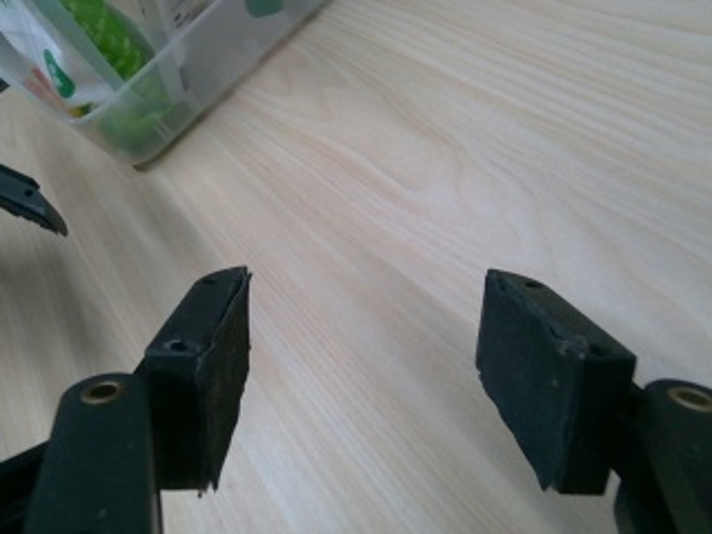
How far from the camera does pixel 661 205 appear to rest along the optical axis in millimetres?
175

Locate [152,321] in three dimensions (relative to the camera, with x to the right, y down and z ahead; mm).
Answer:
(-101, 27, 231)

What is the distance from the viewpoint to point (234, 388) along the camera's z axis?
86 millimetres

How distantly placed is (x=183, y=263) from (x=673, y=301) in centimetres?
20.7

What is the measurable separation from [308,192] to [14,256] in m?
0.213

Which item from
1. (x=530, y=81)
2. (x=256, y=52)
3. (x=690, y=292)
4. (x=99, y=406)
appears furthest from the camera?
(x=256, y=52)

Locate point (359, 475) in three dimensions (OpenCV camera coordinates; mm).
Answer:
(1, 71, 165)

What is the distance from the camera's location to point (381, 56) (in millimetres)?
268

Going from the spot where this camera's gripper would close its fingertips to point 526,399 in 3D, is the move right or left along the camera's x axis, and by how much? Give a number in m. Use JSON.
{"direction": "right", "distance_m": 0.029}

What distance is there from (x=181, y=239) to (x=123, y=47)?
0.370 ft

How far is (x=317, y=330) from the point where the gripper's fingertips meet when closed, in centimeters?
8.8

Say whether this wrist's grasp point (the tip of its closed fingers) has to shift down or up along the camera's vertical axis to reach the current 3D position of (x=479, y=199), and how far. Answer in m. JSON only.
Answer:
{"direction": "up", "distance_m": 0.036}

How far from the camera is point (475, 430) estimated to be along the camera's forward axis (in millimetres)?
160

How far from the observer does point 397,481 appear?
0.525 ft

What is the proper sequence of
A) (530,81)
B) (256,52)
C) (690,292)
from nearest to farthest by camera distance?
(690,292)
(530,81)
(256,52)

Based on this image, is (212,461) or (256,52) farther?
(256,52)

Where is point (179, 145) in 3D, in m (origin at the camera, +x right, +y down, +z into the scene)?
(-0.111, -0.076, 0.295)

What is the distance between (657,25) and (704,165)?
0.076 metres

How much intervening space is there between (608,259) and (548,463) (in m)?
0.114

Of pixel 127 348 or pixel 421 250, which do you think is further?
pixel 127 348

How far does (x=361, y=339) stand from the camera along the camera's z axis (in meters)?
0.189

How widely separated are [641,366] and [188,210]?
21.9cm

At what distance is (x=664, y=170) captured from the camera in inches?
7.14

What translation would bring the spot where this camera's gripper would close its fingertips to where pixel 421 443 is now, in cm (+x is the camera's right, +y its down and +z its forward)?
(2.2, 5.1, 5.1)

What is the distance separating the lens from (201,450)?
0.233 feet

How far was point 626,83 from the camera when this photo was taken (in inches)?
8.06

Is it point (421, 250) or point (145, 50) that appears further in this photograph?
point (145, 50)
